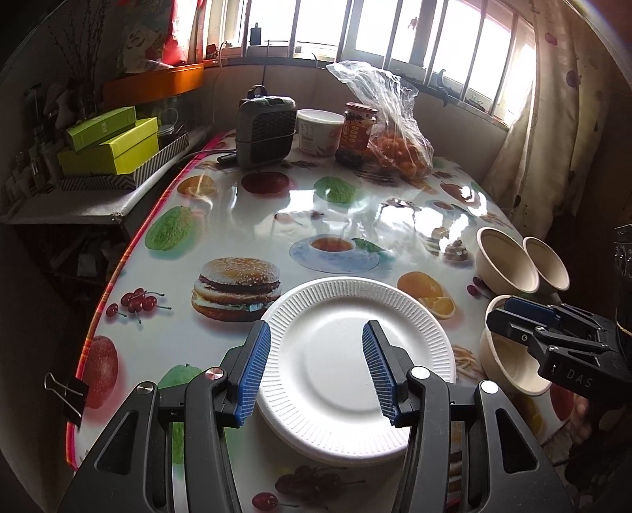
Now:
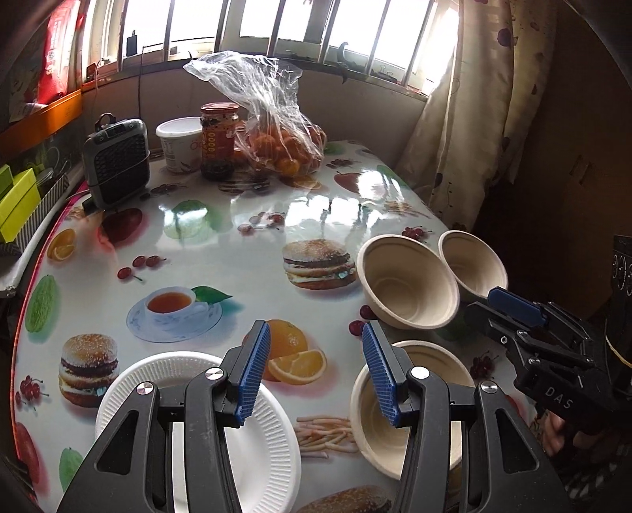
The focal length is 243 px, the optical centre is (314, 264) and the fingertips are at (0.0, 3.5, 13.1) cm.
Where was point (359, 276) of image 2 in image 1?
[471, 255]
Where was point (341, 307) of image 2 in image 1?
[461, 274]
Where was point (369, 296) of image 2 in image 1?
[488, 266]
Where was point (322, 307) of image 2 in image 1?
[449, 271]
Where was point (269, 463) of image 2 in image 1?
[432, 363]
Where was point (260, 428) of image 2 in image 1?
[423, 338]
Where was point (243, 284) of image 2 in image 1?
[392, 244]
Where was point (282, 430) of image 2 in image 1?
[442, 339]
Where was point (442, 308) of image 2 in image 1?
[526, 288]
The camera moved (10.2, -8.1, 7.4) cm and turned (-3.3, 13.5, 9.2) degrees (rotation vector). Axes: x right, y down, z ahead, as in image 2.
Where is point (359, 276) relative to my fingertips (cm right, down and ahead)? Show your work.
Match in image 1: (471, 255)
Lens distortion: too large to triangulate
Depth by eye ~ 23.6 cm
Right of the camera = (x - centre x) * depth / focal length = (359 - 314) * 23.6 / 243 = 4.4 cm
Down from the camera = (y - centre y) * depth / focal length = (276 - 264) * 23.6 / 243 = 1.2 cm
From the fingertips = (right, down, depth) - fingertips = (4.4, 1.2, 23.6) - (0.0, 3.5, 13.1) = (4.4, -2.3, 10.5) cm
Would closing now pinch that exact spot? no
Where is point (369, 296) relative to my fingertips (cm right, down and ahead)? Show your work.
Match in image 1: (488, 266)
Lens distortion: too large to triangulate
Depth by eye ~ 22.8 cm
Right of the camera = (x - centre x) * depth / focal length = (369 - 314) * 22.8 / 243 = 5.2 cm
Down from the camera = (y - centre y) * depth / focal length = (296 - 264) * 22.8 / 243 = 3.0 cm
From the fingertips = (right, down, depth) - fingertips = (5.2, 3.0, 22.8) - (0.0, 3.5, 13.1) = (5.2, -0.5, 9.7) cm
Would closing now pinch that exact spot? no
